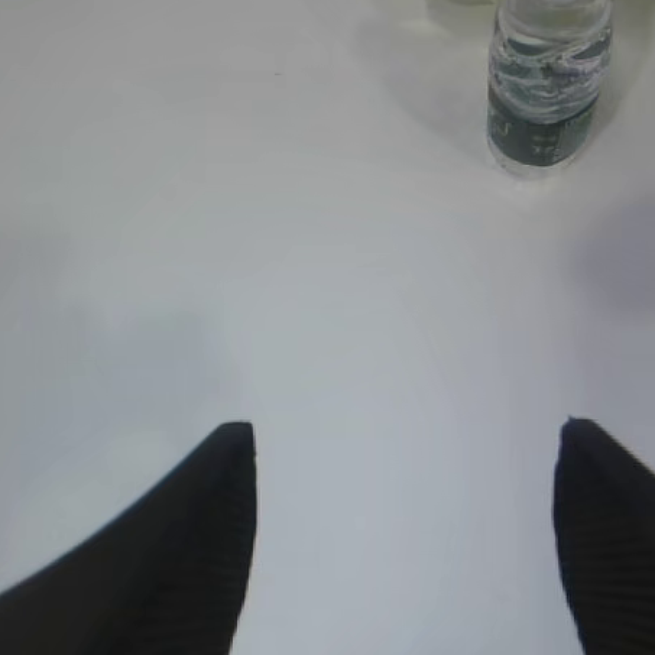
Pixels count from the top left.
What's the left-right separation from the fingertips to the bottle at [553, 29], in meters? right 0.067 meters
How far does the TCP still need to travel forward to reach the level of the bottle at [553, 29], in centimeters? 22.9 centimeters
